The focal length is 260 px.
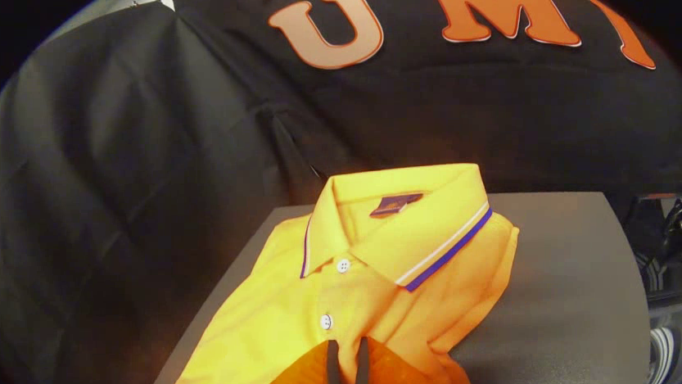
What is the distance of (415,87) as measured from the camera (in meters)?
0.646

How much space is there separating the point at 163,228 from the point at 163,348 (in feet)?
1.479

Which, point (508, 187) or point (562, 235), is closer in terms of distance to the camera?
point (562, 235)

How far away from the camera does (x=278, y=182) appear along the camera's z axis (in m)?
0.901

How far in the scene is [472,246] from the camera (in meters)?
0.175

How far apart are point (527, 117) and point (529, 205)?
51.4cm

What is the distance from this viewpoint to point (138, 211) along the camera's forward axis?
57.5 centimetres

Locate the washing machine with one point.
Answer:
[677, 295]

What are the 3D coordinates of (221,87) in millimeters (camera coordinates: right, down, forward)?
(-390, -416, 745)

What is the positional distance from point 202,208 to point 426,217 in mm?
727

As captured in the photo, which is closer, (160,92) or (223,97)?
(160,92)

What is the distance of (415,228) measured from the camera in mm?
179

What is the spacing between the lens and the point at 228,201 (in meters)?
0.788

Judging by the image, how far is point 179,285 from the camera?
0.644 m

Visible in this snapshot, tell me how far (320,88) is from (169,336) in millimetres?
1009

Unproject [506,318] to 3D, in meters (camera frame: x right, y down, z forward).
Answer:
(0.116, 0.095, 0.136)

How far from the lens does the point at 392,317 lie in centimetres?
13.8

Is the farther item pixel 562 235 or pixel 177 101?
pixel 177 101

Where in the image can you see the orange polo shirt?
(358,286)
